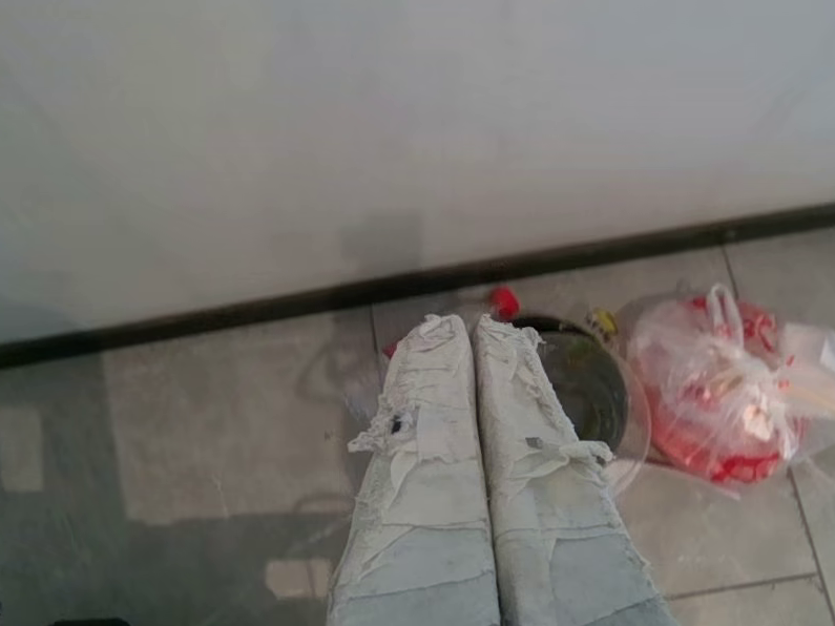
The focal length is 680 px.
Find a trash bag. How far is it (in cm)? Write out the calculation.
Position in the image: (755, 400)
Edge pixels: (716, 286), (774, 472)
Span in the image = sqrt((774 - 716)**2 + (472 - 286)**2) = 195 px
Real span ~ 18.6 cm
Depth = focal length * real span / span in the image = 680 * 18.6 / 195 = 64.9 cm
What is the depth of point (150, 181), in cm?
51.0
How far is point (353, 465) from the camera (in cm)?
73.4
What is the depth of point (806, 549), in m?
0.675
